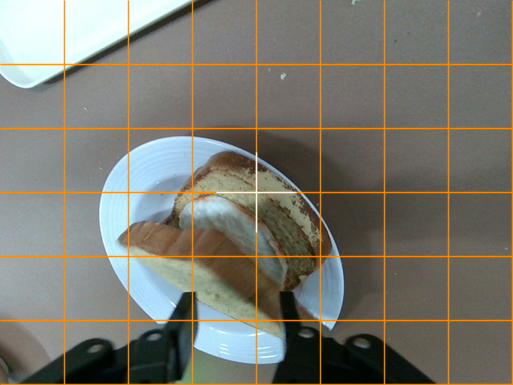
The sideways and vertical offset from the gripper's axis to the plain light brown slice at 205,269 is 1.6 cm left and 2.4 cm up.
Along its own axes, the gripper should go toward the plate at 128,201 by 9.5 cm left and 4.3 cm up.
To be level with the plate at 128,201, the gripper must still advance 9.6 cm.
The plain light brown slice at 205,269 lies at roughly 15.2 cm from the camera.
